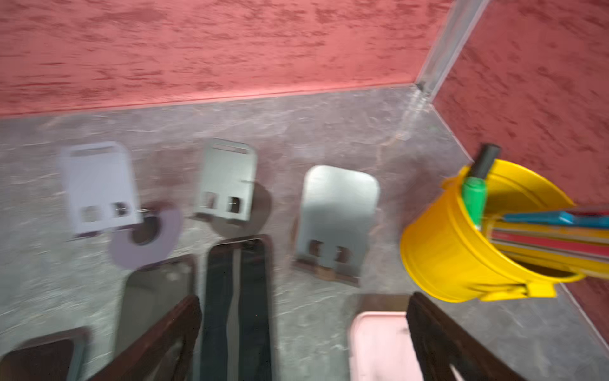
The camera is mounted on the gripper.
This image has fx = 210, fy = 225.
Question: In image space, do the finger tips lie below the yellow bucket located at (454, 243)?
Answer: yes

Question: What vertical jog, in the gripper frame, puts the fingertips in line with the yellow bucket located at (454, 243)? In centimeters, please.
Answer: 3.3 cm down

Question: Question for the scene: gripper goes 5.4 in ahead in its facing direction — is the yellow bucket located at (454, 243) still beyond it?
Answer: no

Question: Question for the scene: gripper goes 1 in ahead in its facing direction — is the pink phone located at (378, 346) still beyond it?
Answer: yes

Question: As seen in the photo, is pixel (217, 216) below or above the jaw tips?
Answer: above

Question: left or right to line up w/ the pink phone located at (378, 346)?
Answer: right

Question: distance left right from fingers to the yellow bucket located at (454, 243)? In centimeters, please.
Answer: 12.9 cm right

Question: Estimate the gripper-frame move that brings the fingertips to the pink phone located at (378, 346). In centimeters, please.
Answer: 7.0 cm right, 11.5 cm down, 4.6 cm forward

